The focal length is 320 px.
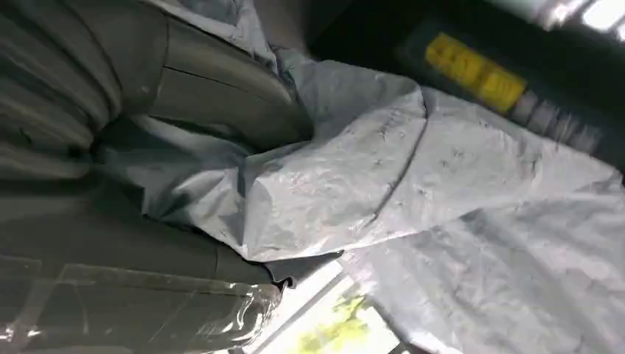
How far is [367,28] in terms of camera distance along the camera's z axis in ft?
1.128

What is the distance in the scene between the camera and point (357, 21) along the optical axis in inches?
13.86
